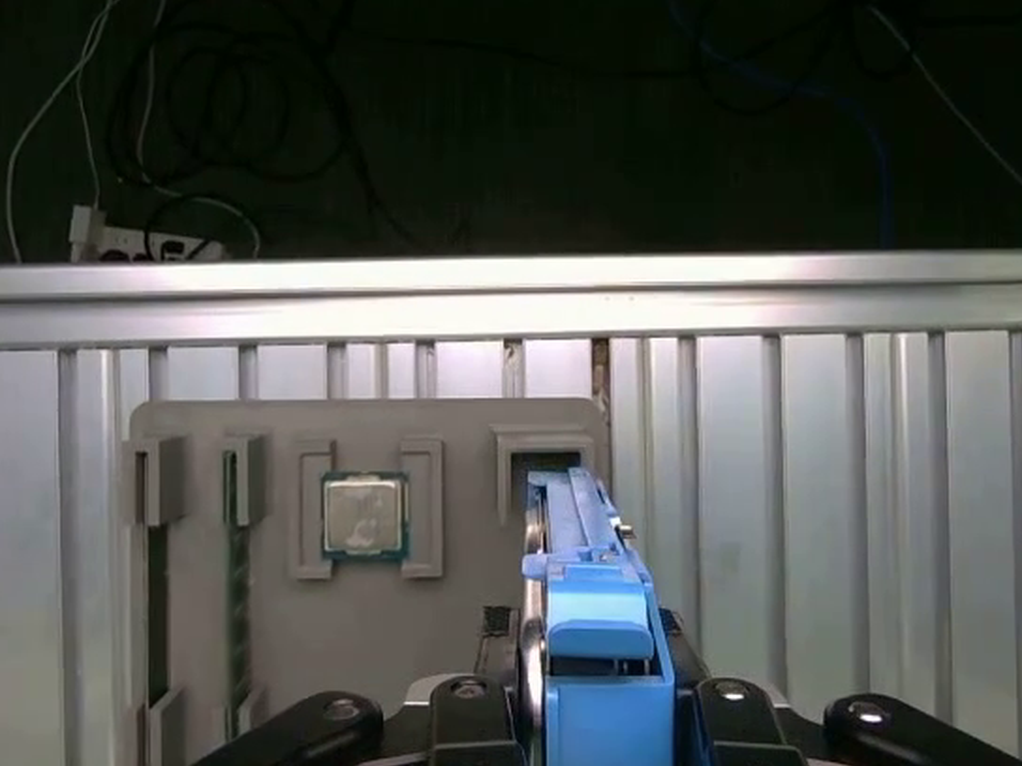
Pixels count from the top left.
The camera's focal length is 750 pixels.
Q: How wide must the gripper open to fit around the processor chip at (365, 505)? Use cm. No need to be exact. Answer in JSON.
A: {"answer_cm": 3}
